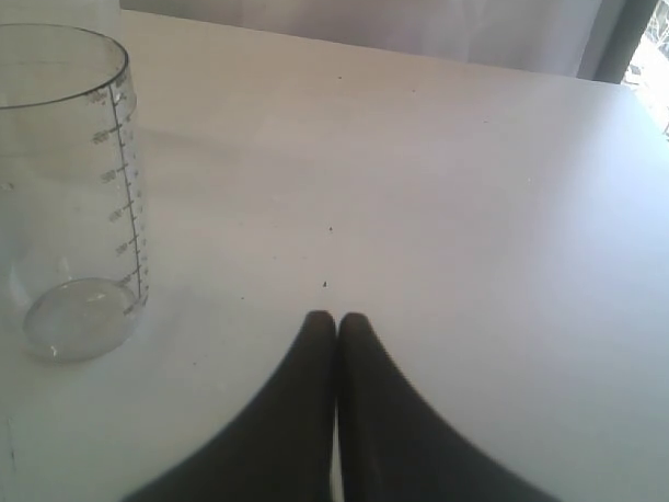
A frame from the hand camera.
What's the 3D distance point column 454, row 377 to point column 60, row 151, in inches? approximately 8.0 inches
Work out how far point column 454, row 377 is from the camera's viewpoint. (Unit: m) approximately 0.272 meters
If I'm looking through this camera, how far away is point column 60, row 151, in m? approximately 0.196 meters
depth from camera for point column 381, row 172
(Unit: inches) approximately 16.7 inches
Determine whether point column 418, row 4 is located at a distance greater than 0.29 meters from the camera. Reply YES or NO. YES
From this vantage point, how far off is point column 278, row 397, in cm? approximately 8.5 centimeters
